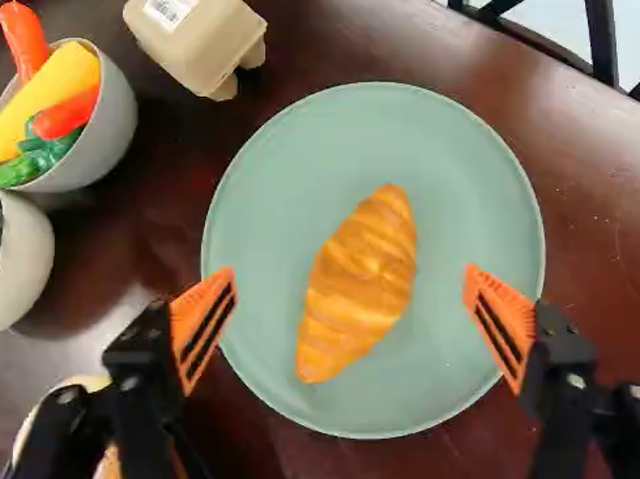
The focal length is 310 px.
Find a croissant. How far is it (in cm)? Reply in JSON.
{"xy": [359, 283], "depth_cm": 19.0}
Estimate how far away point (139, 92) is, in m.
0.367
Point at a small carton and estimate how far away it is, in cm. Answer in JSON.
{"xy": [196, 30], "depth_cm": 26.7}
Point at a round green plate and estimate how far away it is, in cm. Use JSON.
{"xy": [474, 202], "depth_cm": 22.1}
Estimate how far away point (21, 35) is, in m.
0.301
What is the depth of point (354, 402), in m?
0.207
